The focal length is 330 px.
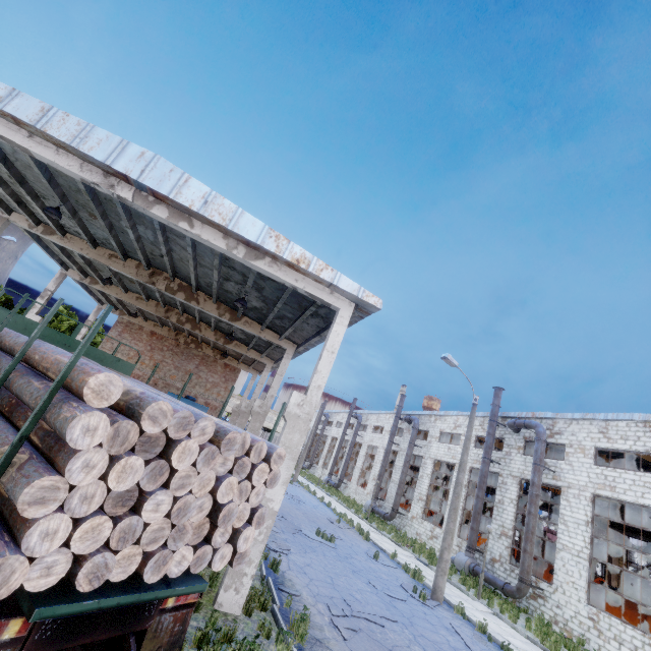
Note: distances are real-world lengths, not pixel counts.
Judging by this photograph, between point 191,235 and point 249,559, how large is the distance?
811 cm

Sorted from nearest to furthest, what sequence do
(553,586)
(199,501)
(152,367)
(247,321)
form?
(199,501)
(247,321)
(553,586)
(152,367)

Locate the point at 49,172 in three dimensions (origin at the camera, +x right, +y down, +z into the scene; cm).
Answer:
(-835, -463, 984)

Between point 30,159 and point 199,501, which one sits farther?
point 30,159

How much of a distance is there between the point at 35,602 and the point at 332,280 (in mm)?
7927

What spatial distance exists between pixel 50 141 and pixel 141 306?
1308 cm

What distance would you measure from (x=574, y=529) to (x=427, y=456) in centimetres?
1387

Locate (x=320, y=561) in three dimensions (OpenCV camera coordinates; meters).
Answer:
(-0.18, 9.21, 12.68)

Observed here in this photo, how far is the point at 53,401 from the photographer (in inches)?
124

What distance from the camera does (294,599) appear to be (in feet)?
28.8

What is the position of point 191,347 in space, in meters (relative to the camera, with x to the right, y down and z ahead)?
(-11.00, 1.80, 26.77)

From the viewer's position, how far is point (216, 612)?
22.4 feet

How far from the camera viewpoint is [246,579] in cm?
725

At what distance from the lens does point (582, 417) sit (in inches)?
773

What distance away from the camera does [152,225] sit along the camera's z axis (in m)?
11.2

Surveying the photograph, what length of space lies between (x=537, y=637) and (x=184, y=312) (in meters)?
24.0

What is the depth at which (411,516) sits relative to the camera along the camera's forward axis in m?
29.4

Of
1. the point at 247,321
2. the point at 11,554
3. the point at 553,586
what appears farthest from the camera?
the point at 553,586

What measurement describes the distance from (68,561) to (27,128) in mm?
9688

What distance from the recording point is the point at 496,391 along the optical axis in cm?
2530

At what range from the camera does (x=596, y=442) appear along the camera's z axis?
61.1ft

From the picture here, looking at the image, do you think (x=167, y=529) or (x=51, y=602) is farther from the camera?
(x=167, y=529)
